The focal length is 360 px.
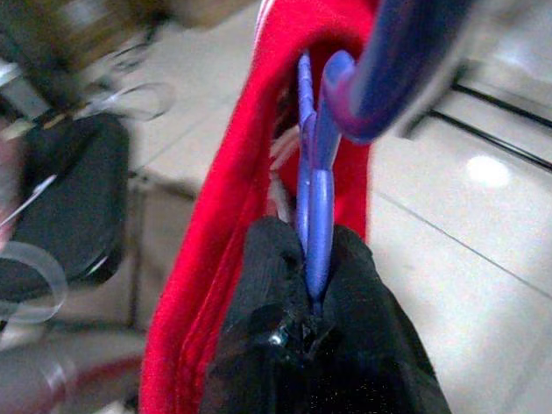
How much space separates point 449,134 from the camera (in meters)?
0.995

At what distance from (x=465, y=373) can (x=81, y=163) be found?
0.845 meters

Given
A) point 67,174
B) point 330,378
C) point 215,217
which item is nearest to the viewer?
point 330,378

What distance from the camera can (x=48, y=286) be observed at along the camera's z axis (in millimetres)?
519

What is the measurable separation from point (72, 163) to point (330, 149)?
2.298 feet

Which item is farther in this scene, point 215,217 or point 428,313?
point 428,313

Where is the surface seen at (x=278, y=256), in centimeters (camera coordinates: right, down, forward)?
(0.0, 1.0, 7.1)

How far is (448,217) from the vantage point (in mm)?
870

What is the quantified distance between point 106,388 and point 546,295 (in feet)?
2.771

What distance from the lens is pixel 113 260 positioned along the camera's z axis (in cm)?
56.9

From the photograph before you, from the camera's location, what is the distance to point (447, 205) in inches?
34.89

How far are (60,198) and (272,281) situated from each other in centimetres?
65.9

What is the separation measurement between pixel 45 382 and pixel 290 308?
1.332 ft

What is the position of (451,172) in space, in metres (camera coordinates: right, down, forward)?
(0.465, -0.091, 0.930)

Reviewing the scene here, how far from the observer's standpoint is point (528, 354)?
69.8cm

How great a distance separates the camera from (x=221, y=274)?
10.4 centimetres

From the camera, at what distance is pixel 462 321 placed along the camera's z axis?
2.452 feet

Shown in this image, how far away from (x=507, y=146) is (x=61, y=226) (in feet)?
3.476

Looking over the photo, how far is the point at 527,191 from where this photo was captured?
0.871 meters

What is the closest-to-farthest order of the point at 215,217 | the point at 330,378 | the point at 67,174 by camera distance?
the point at 330,378, the point at 215,217, the point at 67,174

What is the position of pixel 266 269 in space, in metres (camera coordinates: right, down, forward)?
(-0.002, 0.012, 0.068)

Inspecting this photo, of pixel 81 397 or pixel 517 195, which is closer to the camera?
pixel 81 397

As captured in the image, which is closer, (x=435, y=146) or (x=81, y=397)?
(x=81, y=397)
